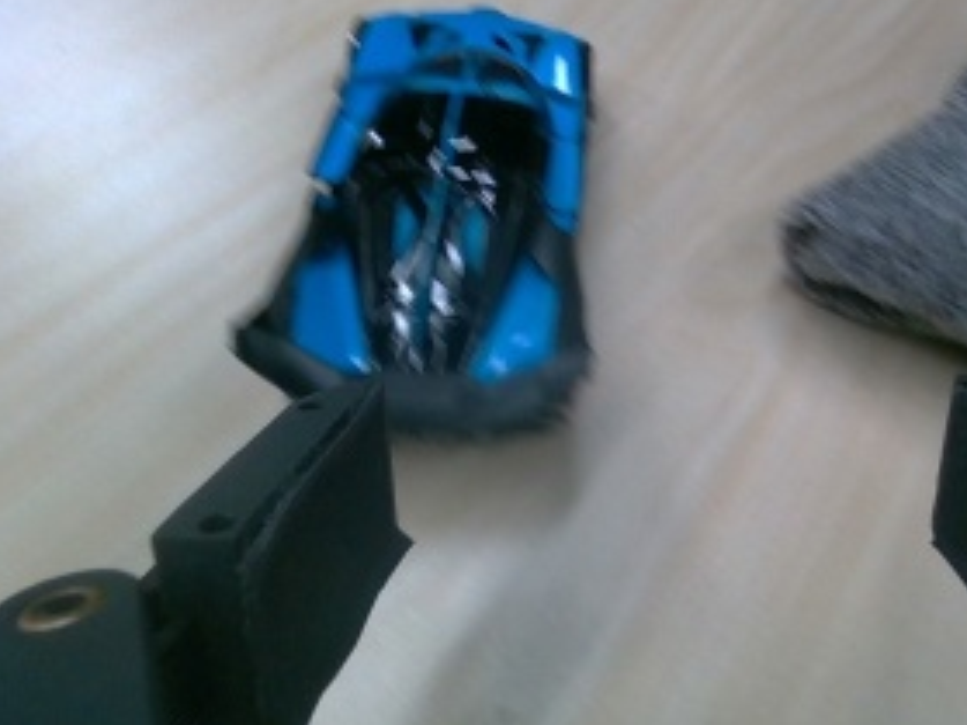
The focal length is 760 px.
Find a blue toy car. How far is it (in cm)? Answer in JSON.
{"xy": [428, 300], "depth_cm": 15.3}
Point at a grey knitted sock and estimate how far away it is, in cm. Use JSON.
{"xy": [937, 244], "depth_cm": 17.3}
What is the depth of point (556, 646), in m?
0.15
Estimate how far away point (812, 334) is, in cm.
19.7
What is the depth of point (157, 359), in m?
0.17
